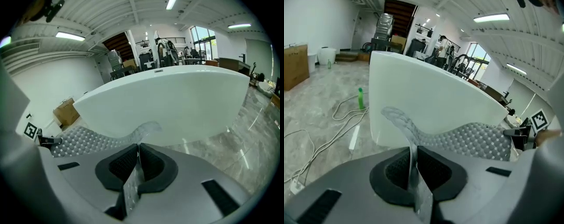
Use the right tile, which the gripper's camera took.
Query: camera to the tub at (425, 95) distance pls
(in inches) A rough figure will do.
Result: 12 inches.
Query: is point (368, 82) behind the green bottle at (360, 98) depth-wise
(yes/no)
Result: Yes.
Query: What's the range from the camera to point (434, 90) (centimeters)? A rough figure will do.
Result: 30 centimeters.
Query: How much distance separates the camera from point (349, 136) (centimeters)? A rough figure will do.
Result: 42 centimeters.
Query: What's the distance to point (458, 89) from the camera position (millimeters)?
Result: 323 millimeters.
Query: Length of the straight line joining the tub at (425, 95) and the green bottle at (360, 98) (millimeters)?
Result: 629 millimeters.
